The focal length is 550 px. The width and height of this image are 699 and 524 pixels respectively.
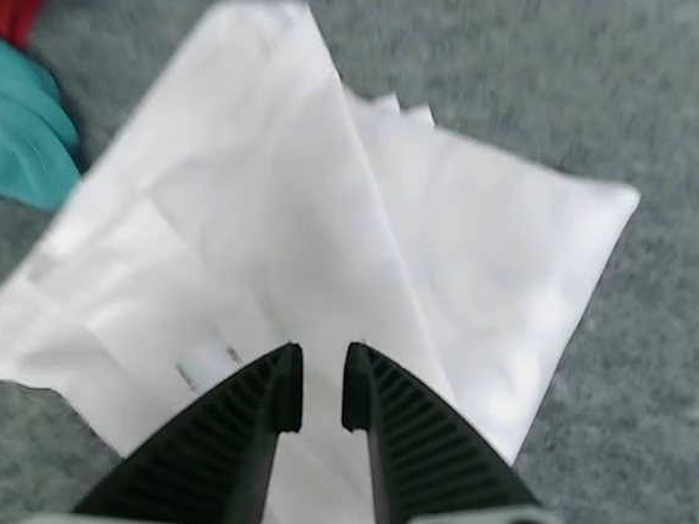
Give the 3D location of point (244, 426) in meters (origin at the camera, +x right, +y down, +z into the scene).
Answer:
(-0.019, 0.030, 0.101)

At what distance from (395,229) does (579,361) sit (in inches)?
3.00

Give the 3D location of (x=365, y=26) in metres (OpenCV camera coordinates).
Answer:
(0.007, -0.103, 0.238)

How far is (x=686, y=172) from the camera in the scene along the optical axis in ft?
0.654

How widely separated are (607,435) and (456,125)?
123 mm

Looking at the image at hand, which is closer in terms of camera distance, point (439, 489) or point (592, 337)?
point (439, 489)

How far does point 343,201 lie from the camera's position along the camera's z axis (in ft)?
0.670

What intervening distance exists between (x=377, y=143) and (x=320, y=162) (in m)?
0.024

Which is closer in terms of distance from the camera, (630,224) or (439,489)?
(439,489)

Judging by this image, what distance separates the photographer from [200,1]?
0.824ft

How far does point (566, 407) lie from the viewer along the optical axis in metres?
0.173

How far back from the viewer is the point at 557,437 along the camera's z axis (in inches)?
6.67

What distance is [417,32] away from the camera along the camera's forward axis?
0.234m

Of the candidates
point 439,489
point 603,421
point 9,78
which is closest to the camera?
point 439,489

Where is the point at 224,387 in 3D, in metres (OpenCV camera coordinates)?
(-0.025, 0.025, 0.111)

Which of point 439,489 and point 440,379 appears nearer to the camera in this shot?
point 439,489

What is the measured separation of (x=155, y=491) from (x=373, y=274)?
0.118 m

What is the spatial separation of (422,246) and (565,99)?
3.31 inches

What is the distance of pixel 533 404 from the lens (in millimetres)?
173

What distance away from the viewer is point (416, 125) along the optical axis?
0.218 meters

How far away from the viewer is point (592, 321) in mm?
183

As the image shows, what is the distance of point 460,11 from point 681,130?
0.101 metres

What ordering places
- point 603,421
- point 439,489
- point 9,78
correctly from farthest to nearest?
point 9,78, point 603,421, point 439,489
